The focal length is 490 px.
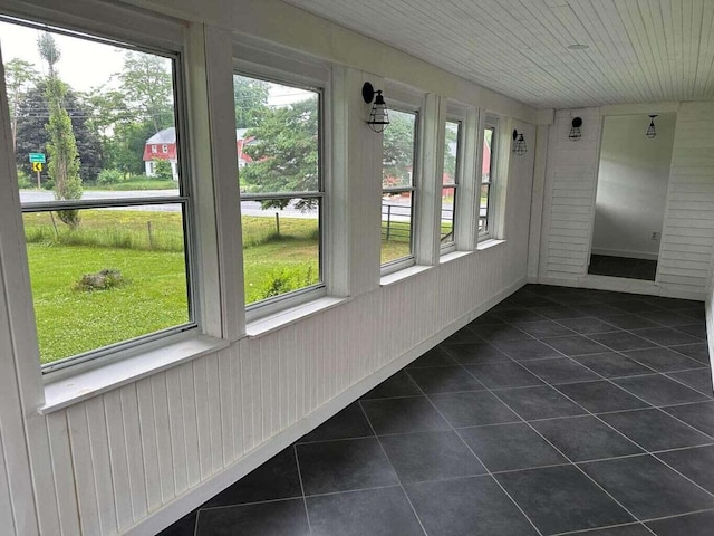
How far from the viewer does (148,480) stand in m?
2.03

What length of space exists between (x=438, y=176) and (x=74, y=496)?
10.6 ft

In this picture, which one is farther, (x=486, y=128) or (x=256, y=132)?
(x=486, y=128)

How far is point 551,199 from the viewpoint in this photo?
21.8 ft

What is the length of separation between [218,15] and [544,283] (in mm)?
5923

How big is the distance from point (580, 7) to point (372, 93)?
122 centimetres

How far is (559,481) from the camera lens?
253 cm

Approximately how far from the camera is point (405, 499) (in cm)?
237

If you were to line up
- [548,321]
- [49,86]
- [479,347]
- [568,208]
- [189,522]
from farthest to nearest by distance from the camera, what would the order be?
[568,208], [548,321], [479,347], [189,522], [49,86]

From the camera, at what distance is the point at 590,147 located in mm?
6328

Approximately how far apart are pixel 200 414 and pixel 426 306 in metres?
2.36

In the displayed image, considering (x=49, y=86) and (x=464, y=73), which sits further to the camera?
(x=464, y=73)

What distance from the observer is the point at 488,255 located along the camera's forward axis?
532 centimetres

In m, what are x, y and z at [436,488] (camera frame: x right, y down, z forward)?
(0.40, 1.11, 2.46)

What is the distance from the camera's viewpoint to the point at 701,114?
5.73 metres

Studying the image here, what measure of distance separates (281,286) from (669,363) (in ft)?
11.0

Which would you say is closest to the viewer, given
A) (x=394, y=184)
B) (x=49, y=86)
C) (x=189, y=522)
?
(x=49, y=86)

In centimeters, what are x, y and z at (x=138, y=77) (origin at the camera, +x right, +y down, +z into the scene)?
(-86, -75, 195)

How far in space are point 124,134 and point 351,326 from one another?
1782mm

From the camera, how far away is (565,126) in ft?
21.1

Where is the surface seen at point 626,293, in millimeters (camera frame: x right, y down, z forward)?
(3536, 329, 6438)

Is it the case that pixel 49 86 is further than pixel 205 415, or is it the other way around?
pixel 205 415

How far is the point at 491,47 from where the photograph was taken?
10.4ft
